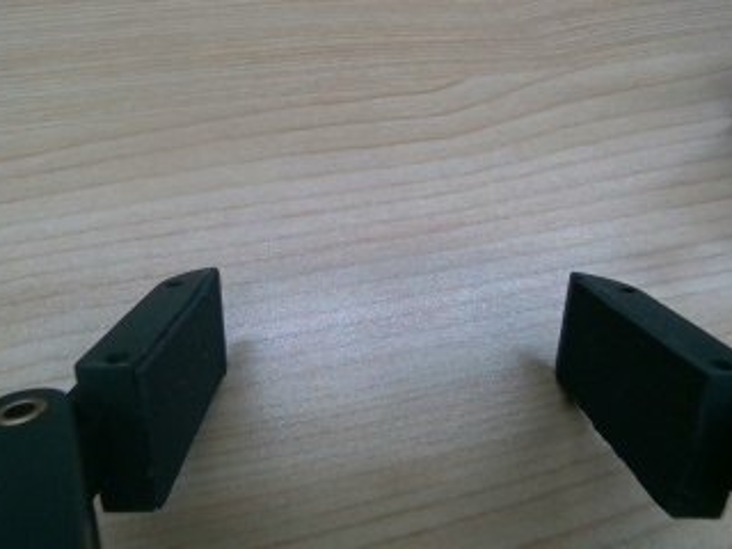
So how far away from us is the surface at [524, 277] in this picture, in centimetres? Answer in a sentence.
From where the picture was taken, the surface at [524, 277] is about 12.2 centimetres away.
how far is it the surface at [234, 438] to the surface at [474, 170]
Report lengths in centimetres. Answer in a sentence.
The distance of the surface at [234, 438] from the surface at [474, 170] is about 9.1 centimetres.
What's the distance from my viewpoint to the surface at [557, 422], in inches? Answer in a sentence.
The z-distance from the camera to the surface at [557, 422] is 4.2 inches.
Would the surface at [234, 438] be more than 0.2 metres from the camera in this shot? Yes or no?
No.
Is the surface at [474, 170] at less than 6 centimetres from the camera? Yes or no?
No.
